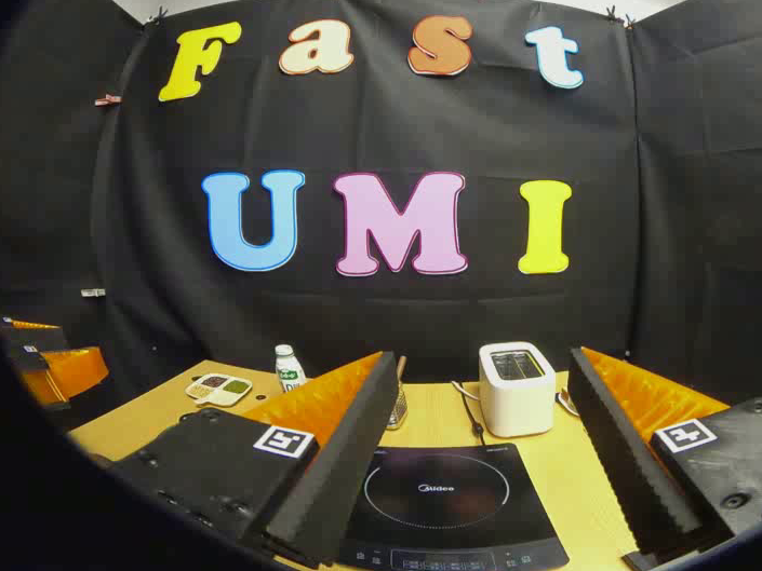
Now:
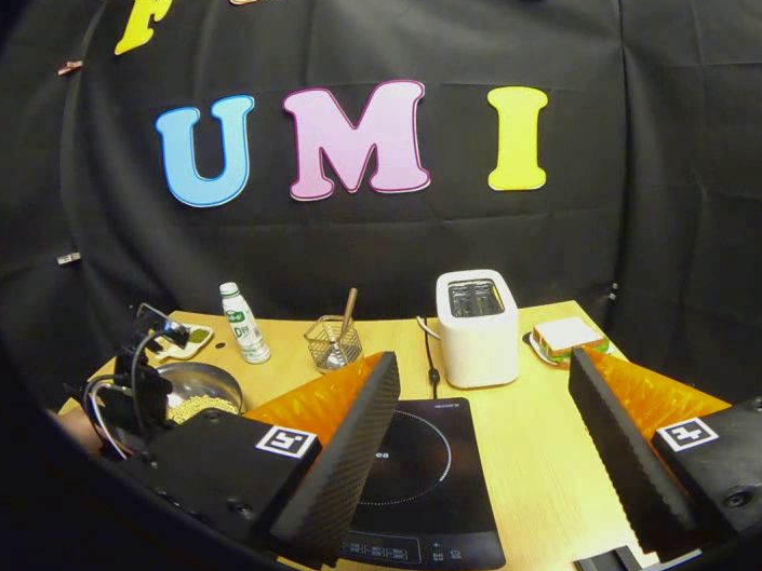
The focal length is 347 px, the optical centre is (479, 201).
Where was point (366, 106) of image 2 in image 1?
[412, 194]
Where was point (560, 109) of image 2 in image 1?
[582, 200]
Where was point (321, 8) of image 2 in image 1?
[369, 88]
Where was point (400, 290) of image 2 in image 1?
[438, 362]
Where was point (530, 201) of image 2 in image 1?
[554, 282]
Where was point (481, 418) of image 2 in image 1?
[528, 459]
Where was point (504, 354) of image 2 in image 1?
[540, 409]
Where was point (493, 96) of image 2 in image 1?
[524, 189]
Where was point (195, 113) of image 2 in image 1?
[244, 180]
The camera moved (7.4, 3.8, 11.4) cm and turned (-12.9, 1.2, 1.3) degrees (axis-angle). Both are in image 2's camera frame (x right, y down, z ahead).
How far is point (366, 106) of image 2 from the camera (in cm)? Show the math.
In image 1: (412, 194)
Lens distortion: too large to triangulate
Depth ≈ 82.3 cm
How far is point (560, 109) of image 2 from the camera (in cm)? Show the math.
In image 1: (582, 200)
Lens distortion: too large to triangulate
Depth ≈ 93.9 cm
